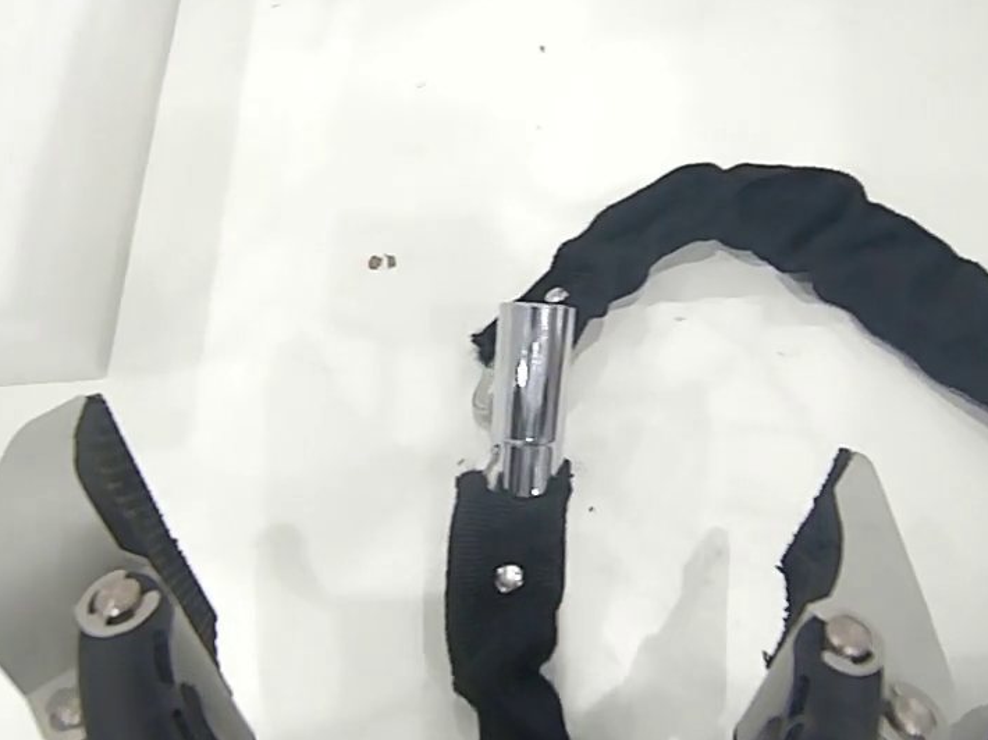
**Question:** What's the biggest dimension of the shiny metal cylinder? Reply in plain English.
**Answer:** Physically, the shiny metal cylinder is about 47 mm in length.

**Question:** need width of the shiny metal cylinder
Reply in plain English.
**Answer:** To fit around the shiny metal cylinder, the fingers should spread 17 mm.

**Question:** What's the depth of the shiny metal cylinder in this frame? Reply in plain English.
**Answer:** Relative to the camera, the shiny metal cylinder sits at a depth of 163 mm.

